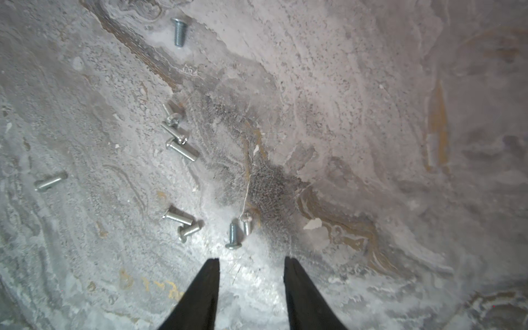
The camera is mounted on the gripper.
**Question:** If we only count the gripper's forward direction, how far is the screw at pixel (180,24) from the fingertips? Answer in centimetres. Answer in JSON.
**Answer:** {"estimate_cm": 10}

**Question:** can u tell if the screw at pixel (180,24) is left or right of gripper
Answer in JSON.
**Answer:** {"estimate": "left"}

**Question:** Need the vertical delta between the gripper's pointing axis and the screw at pixel (180,24) in tool coordinates. Answer in centimetres. Answer in JSON. Use signs: + is up.
**Answer:** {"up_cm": 11}

